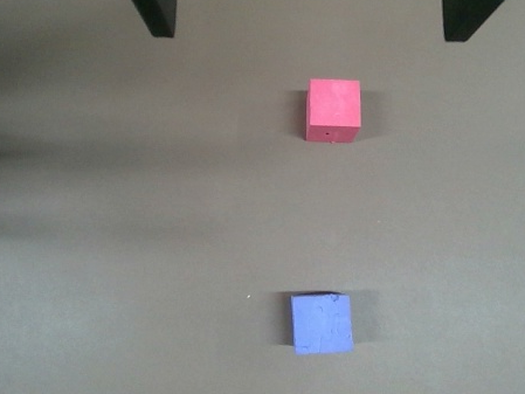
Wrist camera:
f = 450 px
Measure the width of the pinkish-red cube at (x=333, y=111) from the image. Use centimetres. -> 6.6
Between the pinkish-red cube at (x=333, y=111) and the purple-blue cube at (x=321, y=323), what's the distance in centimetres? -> 23.9
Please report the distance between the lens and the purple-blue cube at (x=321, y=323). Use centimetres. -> 48.1
